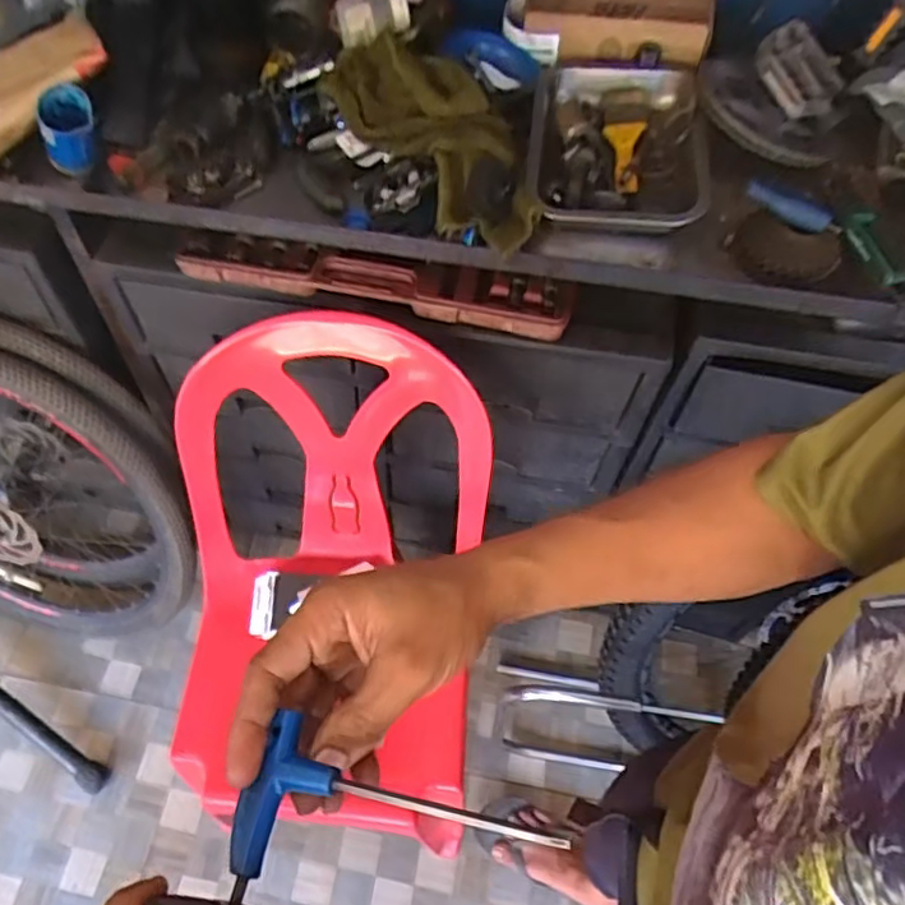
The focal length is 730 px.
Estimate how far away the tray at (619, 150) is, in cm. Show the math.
Edges: (527, 160), (708, 160)
Actual span ≈ 20.2 cm
Span in pixels = 708 − 527 = 181 px
Depth = focal length × actual span / span in pixels = 730 × 20.2 / 181 = 81.5 cm
